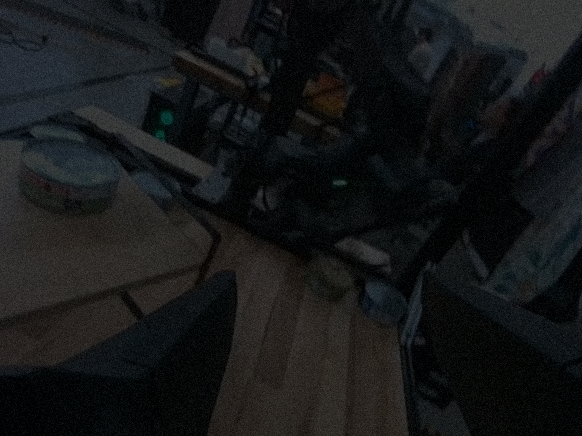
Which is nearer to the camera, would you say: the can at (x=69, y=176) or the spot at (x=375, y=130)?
the can at (x=69, y=176)

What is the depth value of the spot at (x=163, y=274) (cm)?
around 35.6 centimeters

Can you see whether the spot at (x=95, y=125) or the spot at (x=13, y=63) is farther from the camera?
the spot at (x=13, y=63)

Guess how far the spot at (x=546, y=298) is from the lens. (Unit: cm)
around 71.9 centimeters

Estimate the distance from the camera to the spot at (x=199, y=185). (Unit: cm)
around 76.6 centimeters

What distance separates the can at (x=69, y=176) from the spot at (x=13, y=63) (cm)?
around 345.7 centimeters

